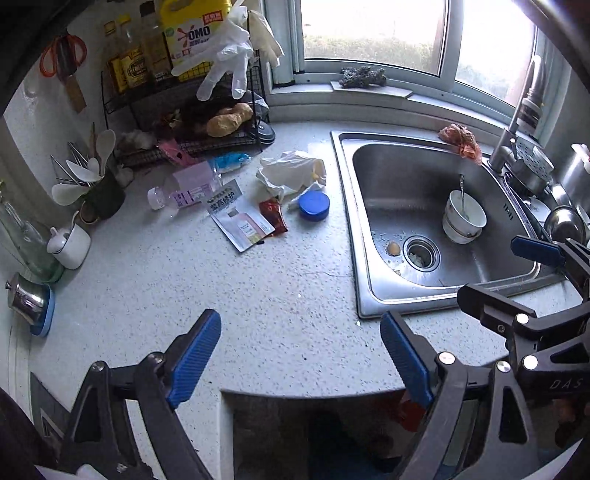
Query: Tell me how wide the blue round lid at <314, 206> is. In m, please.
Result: Probably around 0.044 m.
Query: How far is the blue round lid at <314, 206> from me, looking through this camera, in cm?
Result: I'd say 30.8 cm.
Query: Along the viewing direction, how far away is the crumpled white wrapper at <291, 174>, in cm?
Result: The camera is 33.0 cm from the crumpled white wrapper at <291, 174>.
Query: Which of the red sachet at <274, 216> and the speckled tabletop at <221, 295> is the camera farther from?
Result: The red sachet is further.
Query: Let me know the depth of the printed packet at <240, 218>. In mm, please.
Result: Looks like 324 mm.
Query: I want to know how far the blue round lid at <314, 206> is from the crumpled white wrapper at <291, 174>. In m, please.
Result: Around 0.068 m, point to point.
